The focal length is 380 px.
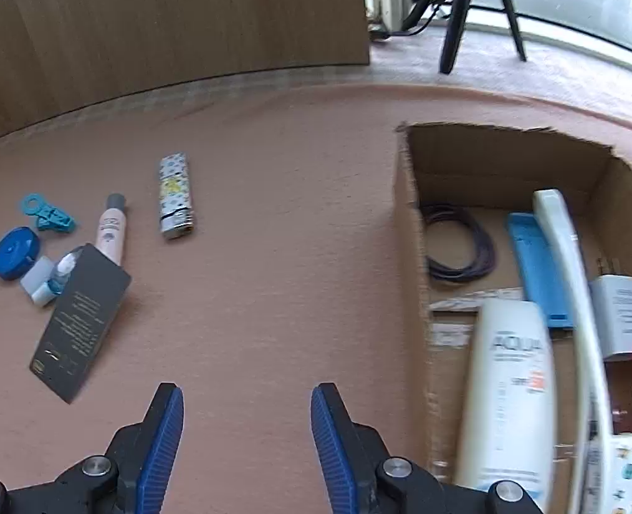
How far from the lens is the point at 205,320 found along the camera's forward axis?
8.53 inches

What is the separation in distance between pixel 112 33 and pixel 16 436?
403 millimetres

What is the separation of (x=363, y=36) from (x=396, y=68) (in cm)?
4.8

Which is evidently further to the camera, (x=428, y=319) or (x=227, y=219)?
(x=227, y=219)

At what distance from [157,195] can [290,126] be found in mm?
123

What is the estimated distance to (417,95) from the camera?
0.33m

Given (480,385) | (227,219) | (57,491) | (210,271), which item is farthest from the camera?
(227,219)

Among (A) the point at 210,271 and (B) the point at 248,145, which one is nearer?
(A) the point at 210,271

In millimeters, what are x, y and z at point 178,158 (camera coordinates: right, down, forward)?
(-107, -80, 287)

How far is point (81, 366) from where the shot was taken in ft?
0.65

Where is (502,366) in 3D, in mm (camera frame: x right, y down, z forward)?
(90, 48, 161)

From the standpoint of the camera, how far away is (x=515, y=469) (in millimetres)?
127

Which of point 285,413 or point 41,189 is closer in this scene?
point 285,413

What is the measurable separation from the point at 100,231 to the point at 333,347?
17.7 cm

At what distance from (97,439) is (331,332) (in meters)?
0.15

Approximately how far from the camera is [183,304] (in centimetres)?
22.3

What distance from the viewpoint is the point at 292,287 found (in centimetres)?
22.6

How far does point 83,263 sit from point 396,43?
1.329ft

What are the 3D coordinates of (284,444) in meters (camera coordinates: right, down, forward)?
(-0.013, 0.093, 0.175)

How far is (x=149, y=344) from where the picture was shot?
8.23 inches

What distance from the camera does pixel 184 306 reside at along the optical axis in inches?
8.76

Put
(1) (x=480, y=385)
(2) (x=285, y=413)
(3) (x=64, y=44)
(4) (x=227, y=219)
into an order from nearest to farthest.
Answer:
1. (1) (x=480, y=385)
2. (2) (x=285, y=413)
3. (4) (x=227, y=219)
4. (3) (x=64, y=44)

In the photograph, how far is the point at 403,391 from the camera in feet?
0.62
